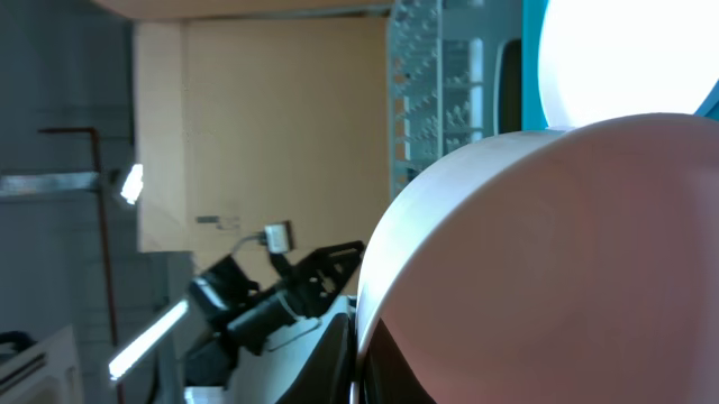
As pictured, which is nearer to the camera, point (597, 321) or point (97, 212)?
point (597, 321)

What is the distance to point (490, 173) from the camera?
0.254ft

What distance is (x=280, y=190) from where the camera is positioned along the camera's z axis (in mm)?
1101

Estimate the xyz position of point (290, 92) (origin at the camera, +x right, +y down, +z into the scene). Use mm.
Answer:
(-191, -314, 1057)

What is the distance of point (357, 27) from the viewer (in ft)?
3.391

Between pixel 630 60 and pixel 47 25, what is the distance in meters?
3.507

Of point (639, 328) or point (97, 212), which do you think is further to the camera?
point (97, 212)

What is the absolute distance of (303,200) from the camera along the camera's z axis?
1.108 metres

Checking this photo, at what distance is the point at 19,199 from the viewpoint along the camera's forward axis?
2.605 metres

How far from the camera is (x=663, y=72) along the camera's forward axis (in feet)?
0.738

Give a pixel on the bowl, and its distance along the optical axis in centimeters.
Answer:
(562, 258), 13.0 centimeters

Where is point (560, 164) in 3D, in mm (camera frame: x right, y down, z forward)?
(64, -11, 113)

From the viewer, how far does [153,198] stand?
110.1 cm

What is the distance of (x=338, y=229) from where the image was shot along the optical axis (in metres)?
1.122

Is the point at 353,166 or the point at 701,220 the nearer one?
the point at 701,220

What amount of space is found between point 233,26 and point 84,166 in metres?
2.550

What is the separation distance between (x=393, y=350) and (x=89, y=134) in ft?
11.461

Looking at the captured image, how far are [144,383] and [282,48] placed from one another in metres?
3.328
